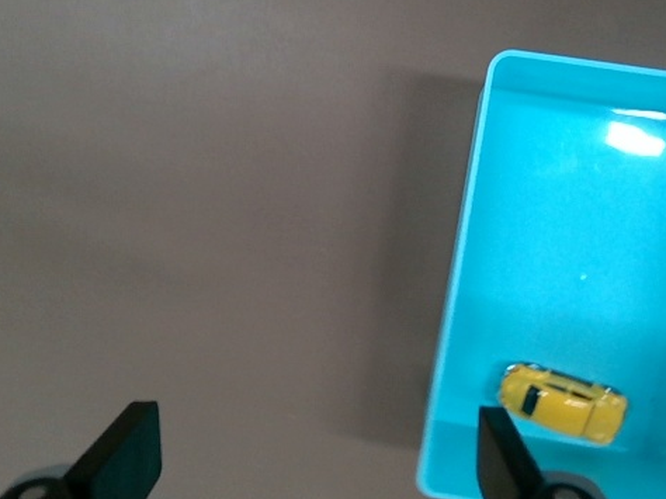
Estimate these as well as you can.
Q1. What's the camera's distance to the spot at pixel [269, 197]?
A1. 477mm

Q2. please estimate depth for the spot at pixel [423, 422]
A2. 494mm

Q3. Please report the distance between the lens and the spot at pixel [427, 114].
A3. 449mm

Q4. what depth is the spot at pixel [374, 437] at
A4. 502mm

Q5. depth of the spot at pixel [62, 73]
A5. 482mm

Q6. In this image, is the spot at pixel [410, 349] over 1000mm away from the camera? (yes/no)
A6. No

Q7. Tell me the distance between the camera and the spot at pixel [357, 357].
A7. 491mm

